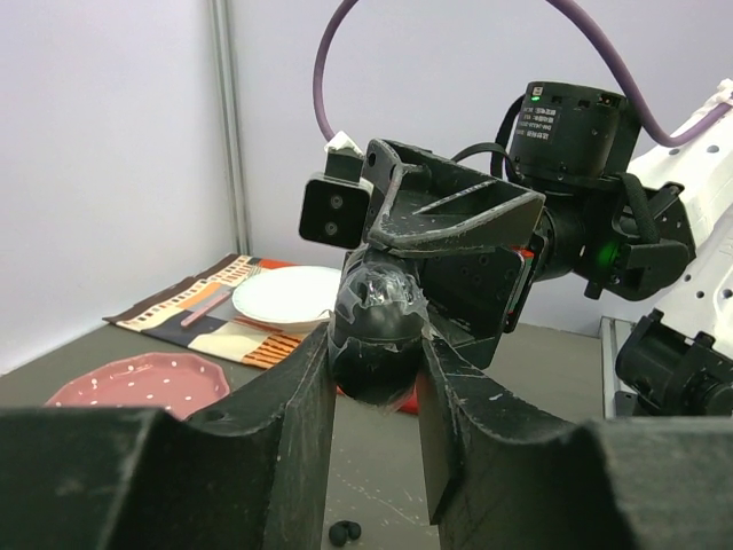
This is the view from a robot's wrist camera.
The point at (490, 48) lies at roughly 0.665 m from the camera.
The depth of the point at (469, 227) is 0.153 m.
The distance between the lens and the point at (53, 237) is 0.622 m.
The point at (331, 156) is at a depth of 0.282 m.
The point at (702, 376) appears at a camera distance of 0.368 m.
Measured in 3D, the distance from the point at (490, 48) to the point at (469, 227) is 0.622 m.
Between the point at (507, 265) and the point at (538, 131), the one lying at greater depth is the point at (538, 131).
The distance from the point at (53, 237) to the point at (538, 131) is 0.657 m.
